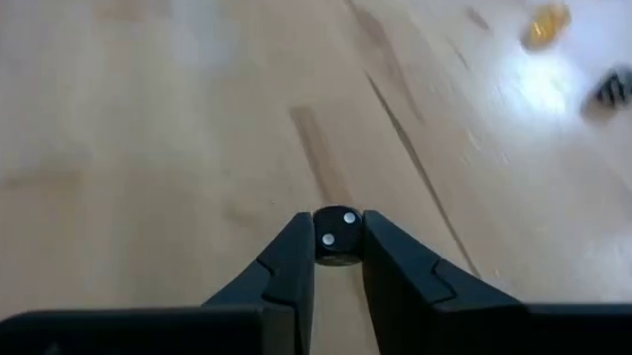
Q: Could you estimate how far the small black die @ (337, 235) is from the camera? Report lengths in centimetres. Format: JSON
A: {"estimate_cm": 10.1}
Q: the depth at pixel (331, 57)? Report lengths in centimetres. Format: JSON
A: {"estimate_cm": 19.1}
Q: closer one? pixel (119, 107) / pixel (387, 352)
Format: JSON
A: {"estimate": "pixel (387, 352)"}
Q: Pick the farther one: pixel (611, 132) or pixel (580, 11). Format: JSON
A: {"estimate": "pixel (580, 11)"}
